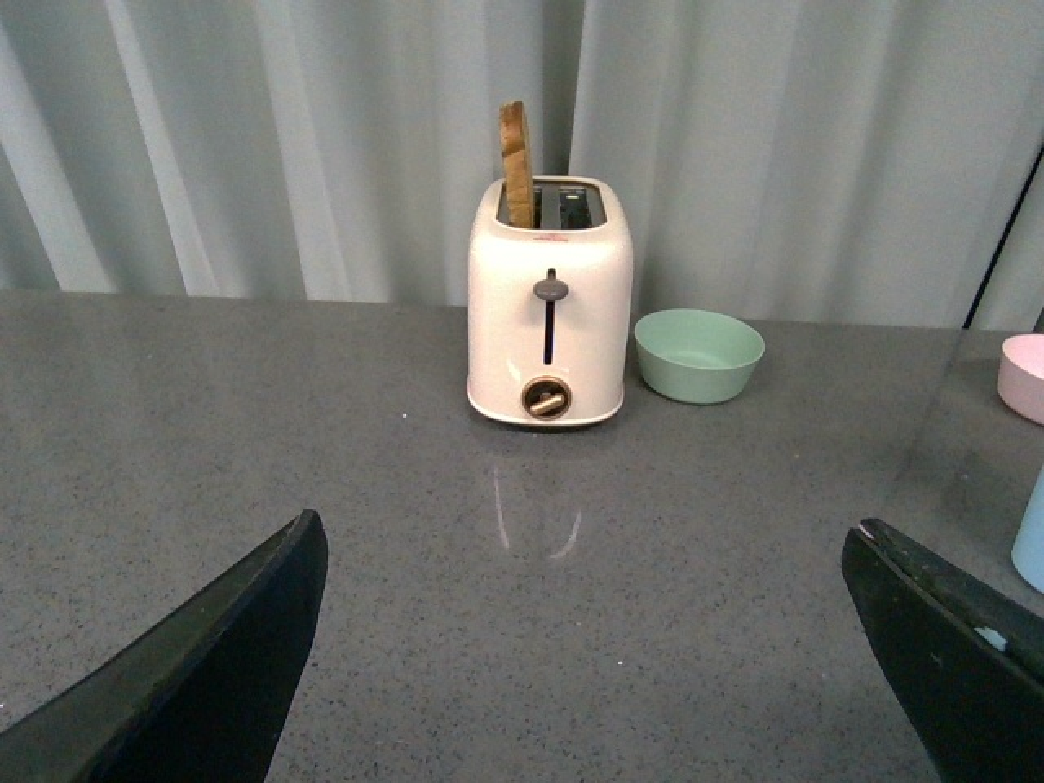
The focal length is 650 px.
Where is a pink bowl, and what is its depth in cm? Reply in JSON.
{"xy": [1020, 382], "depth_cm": 58.2}
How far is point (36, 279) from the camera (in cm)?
79.9
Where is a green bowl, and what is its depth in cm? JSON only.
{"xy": [705, 346], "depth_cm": 66.6}
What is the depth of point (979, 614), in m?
0.07
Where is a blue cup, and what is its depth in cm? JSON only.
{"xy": [1028, 553], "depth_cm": 41.4}
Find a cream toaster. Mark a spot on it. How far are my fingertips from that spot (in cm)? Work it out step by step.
Where the fingertips would meet: at (578, 538), depth ≈ 10.2 cm
Cream toaster: at (548, 286), depth ≈ 45.2 cm
Forward = object depth - fingertip depth = 45.2 - 10.2 = 35.0 cm
Right of the fingertips ≈ 1.0 cm
Down from the fingertips ≈ -10.1 cm
Total distance = √(forward² + right² + down²) = √(35.0² + 1.0² + (-10.1)²) = 36.4 cm
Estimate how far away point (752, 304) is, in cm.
75.4
